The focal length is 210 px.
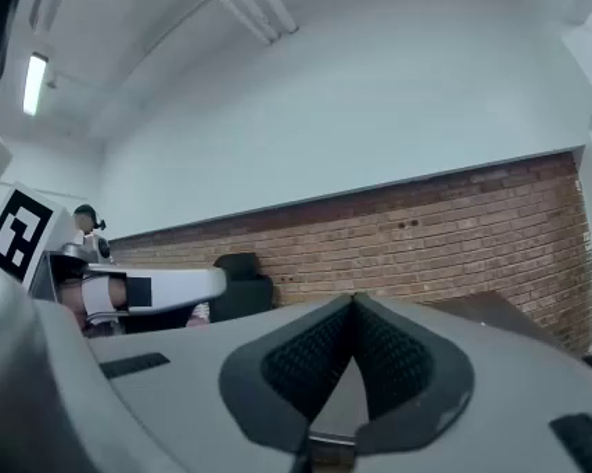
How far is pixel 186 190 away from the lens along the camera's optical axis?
165.5 centimetres

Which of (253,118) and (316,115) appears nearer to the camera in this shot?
(316,115)

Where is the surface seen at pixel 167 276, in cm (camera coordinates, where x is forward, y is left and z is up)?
(14.7, 9.1, -3.0)

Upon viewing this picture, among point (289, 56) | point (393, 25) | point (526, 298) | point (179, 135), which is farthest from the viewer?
point (179, 135)

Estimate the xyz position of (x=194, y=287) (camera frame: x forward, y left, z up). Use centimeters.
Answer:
(15.4, 7.3, -3.8)

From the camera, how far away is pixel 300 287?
4.298ft

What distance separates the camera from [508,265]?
72.9cm

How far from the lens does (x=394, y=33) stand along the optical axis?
79.8 cm

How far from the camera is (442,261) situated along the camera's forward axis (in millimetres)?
902

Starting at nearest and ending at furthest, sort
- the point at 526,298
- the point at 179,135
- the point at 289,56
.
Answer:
the point at 526,298
the point at 289,56
the point at 179,135

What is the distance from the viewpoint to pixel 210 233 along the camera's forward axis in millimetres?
1689

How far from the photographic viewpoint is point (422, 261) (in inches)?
37.63

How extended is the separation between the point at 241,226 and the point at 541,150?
72.51 inches

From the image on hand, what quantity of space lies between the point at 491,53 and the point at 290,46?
1.353 m

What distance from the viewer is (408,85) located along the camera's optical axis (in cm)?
80.2

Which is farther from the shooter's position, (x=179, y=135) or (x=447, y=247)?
(x=179, y=135)

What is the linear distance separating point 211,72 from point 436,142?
6.488 feet

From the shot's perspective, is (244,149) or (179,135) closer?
(244,149)

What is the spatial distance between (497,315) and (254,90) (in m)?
1.894

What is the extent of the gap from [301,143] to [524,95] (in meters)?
1.283

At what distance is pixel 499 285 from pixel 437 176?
66.7 centimetres

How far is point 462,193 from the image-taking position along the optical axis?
0.826m

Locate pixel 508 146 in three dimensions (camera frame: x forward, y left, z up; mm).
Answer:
(587, -963, 381)
